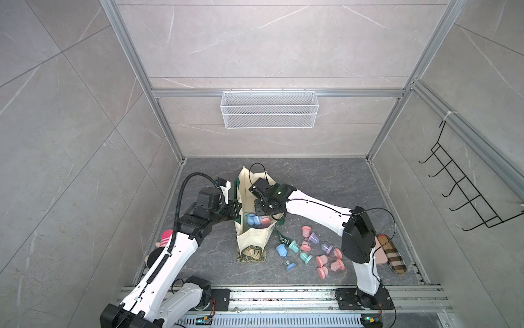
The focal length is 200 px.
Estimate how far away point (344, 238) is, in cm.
49.7
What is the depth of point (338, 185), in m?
1.11
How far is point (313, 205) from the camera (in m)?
0.56
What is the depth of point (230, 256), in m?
0.86
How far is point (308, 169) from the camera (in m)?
1.18
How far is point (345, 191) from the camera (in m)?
1.08
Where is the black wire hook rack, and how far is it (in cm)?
(437, 151), 77.8 cm
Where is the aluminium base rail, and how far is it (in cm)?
(343, 302), 74.1 cm
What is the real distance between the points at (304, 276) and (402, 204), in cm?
62.3
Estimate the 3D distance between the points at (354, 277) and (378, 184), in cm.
58.5
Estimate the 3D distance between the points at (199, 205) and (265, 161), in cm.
69.4
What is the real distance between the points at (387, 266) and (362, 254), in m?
0.47
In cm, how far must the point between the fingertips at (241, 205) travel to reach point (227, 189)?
11.0
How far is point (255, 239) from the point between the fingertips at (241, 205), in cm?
14.3
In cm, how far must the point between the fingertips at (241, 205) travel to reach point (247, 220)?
15.0
